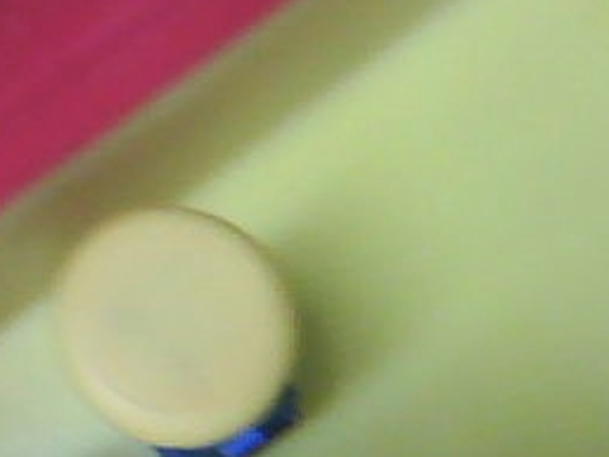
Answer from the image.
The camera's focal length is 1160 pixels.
With the camera held level facing north, which way from centre lies the yellow button at (174,311), east or west? west
Pushing the red tray at (1,48) from its left side in the image, would it travel toward the edge or the middle of the photo? the middle
